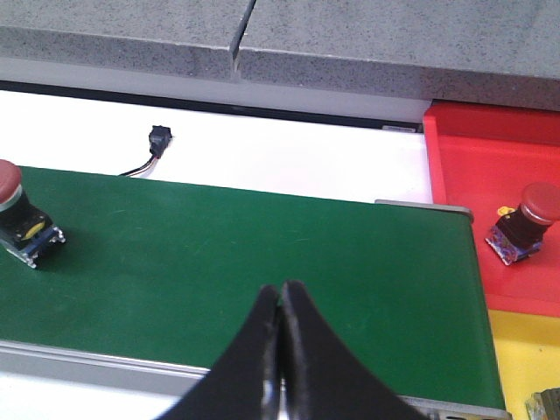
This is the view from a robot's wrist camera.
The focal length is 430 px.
To measure how far the red button at pixel column 539, row 196 is from the gripper, holding the tape's zero end at the red button at pixel column 539, row 196, which way would the tape run as seen from the camera, right or left?
Answer:
left
If the yellow tray at pixel column 526, row 339 were shoved to the left across the picture, would it head toward the middle or the edge?
Answer:
the middle
Is the part of the yellow tray at pixel column 526, row 339 lost if only the left half of the frame is kept?
Answer:
yes
